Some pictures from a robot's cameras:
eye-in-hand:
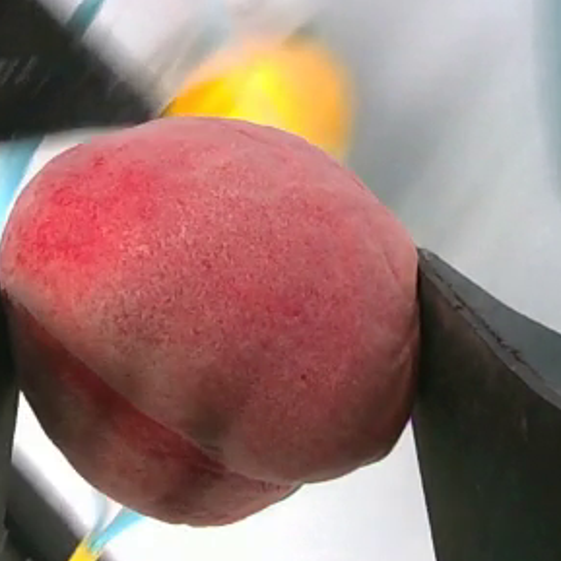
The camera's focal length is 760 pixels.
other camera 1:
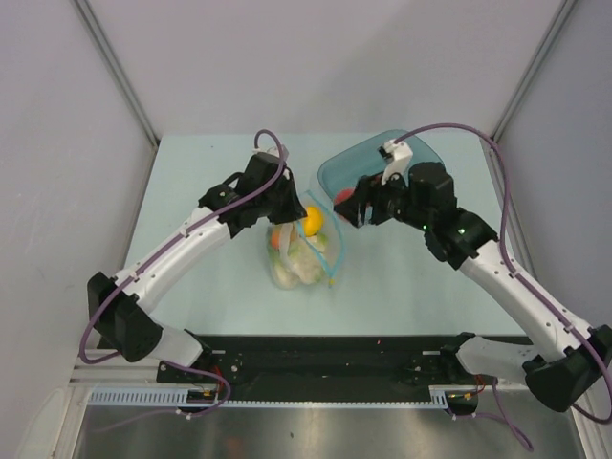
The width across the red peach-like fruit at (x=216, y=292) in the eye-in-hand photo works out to 0.066 meters.
